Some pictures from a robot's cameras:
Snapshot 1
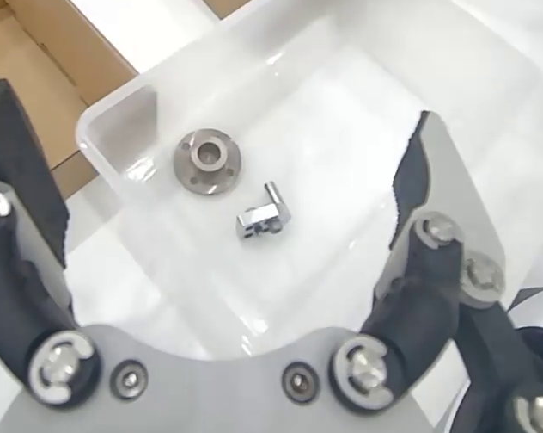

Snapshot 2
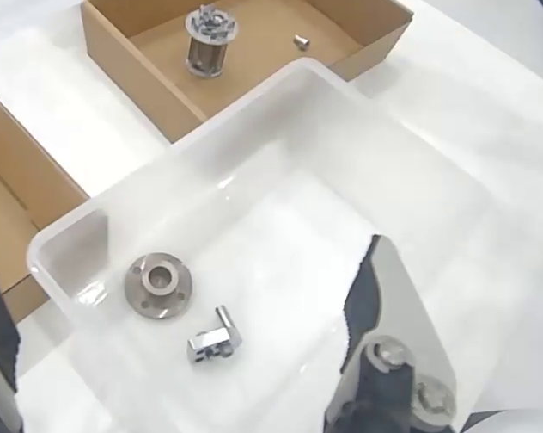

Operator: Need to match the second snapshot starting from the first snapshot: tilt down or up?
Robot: Up
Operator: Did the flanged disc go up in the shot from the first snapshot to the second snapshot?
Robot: No
